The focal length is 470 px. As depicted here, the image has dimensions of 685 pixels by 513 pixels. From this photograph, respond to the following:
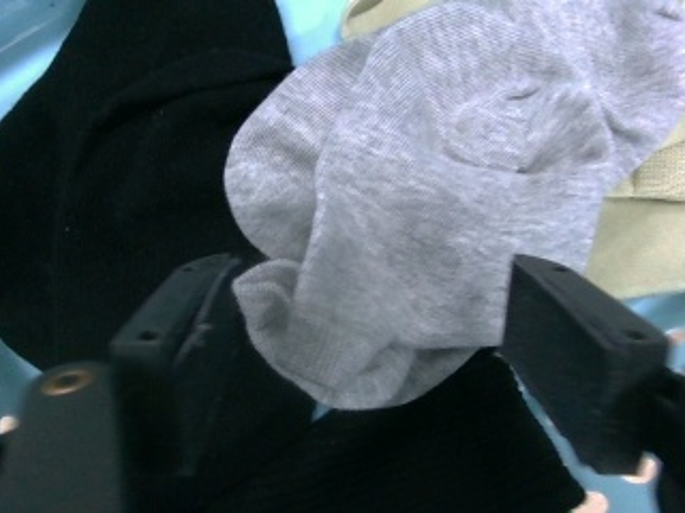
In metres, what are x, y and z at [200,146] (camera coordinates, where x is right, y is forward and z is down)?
(-0.041, 0.131, -0.031)

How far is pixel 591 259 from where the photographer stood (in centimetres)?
15.4

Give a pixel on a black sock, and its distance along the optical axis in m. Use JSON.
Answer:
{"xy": [84, 201], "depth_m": 0.129}

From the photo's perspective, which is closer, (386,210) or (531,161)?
(386,210)

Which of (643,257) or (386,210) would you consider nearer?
(386,210)

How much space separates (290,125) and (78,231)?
0.221ft

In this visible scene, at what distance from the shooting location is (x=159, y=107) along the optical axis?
0.420ft

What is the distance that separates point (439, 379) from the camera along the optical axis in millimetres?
140

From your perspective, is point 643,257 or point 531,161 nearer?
point 531,161

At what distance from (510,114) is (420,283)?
57 millimetres

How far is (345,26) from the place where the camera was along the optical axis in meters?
0.147

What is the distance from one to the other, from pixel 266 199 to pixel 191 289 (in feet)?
0.167

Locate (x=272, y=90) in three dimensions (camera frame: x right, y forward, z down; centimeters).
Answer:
(-2.0, 13.2, -4.7)

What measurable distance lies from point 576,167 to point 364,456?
10.3 cm

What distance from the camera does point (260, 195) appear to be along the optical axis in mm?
128

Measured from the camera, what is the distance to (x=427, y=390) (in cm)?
14.1

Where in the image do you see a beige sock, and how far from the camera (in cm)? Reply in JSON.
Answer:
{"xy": [683, 229], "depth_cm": 14.6}

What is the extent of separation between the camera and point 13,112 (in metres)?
0.124

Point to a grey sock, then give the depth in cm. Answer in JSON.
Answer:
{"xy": [427, 201], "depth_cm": 10.2}

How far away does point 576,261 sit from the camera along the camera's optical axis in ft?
0.362
